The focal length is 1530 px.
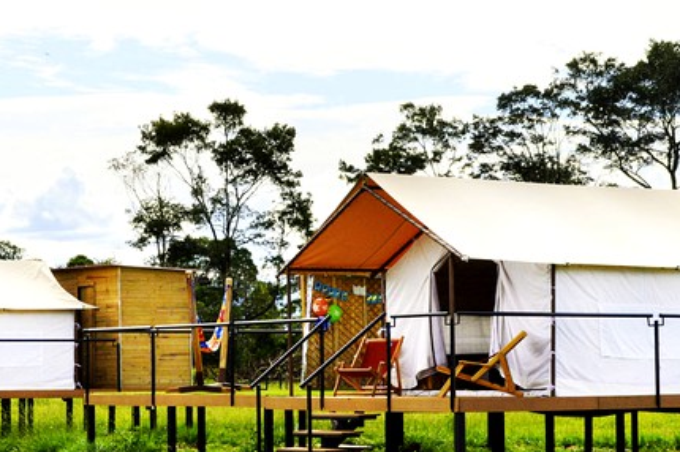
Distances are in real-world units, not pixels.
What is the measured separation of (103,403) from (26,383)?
17.8 ft

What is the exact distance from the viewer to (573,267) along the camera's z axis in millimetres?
16318

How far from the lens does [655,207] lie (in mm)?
18594

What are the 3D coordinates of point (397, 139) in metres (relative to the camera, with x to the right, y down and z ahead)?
(1.66, -2.48, 44.30)

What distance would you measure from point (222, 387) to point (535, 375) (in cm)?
564

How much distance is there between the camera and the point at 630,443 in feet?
65.6

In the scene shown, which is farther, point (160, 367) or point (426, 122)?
point (426, 122)

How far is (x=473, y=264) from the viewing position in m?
18.4

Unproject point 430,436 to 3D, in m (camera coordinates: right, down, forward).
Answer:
(1.18, 2.74, 19.95)

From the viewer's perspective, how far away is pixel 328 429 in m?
17.4

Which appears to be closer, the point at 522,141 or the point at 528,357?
the point at 528,357

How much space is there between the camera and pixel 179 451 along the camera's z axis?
1957 cm

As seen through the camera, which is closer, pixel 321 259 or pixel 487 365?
pixel 487 365

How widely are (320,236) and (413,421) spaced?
6.57 meters

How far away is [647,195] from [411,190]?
3579 mm

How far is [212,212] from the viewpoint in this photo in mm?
44479

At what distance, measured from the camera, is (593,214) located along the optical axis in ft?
58.5

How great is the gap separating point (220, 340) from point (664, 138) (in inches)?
888

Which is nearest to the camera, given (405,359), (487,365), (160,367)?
(487,365)

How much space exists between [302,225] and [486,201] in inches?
1067

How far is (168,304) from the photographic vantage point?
26524mm

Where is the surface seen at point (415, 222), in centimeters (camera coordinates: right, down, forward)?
(78, -4, 1604)

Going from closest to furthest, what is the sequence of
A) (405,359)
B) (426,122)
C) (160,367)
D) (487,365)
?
1. (487,365)
2. (405,359)
3. (160,367)
4. (426,122)
